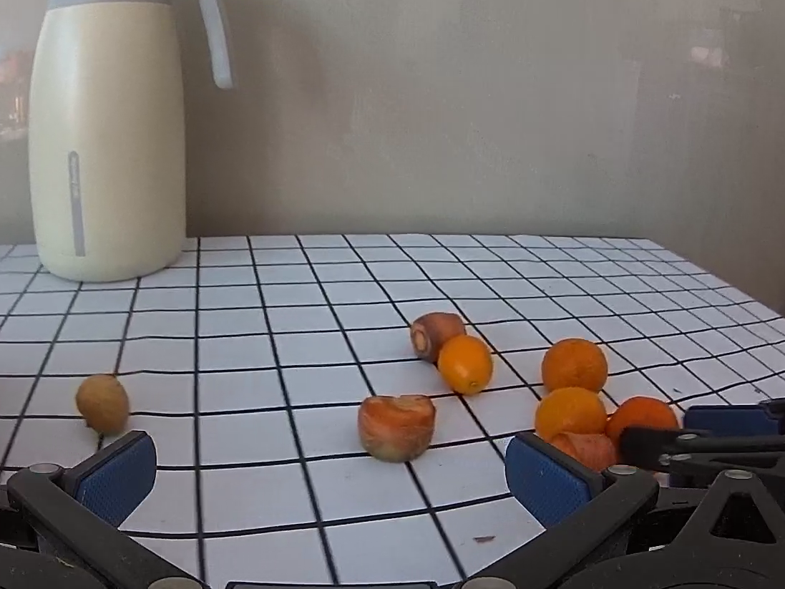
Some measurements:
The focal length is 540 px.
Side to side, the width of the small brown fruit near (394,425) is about 34 millimetres.
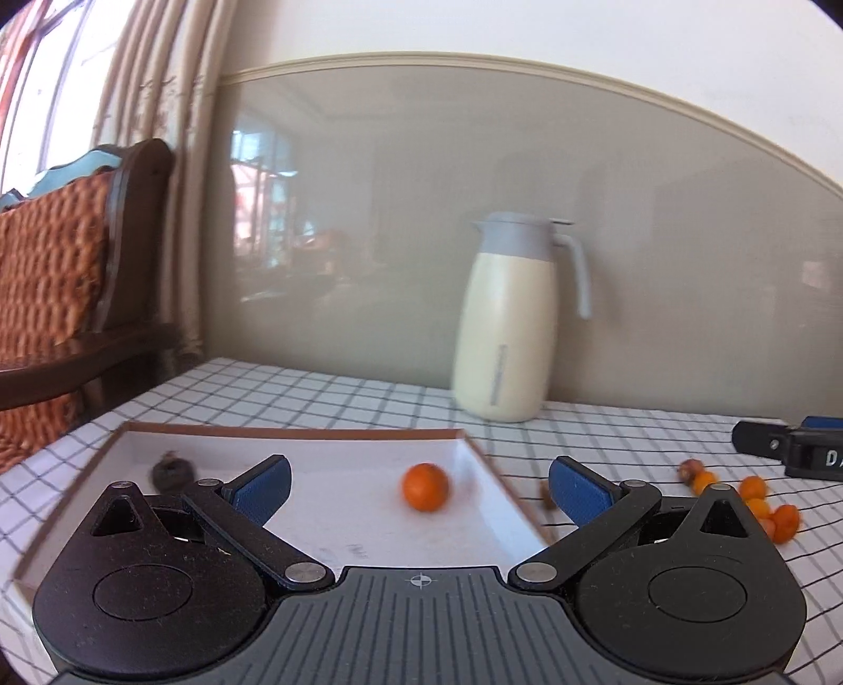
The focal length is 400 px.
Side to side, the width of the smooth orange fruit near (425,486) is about 39 millimetres.
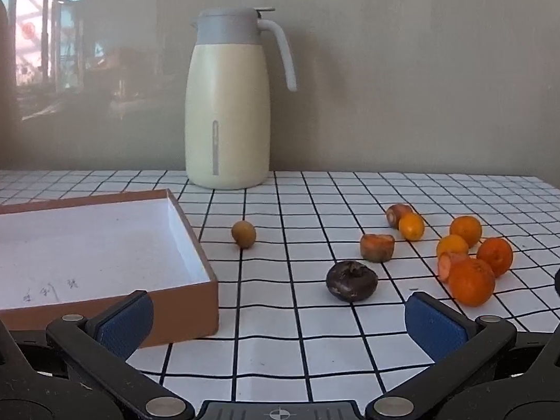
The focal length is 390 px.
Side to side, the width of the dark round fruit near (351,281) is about 42 millimetres.
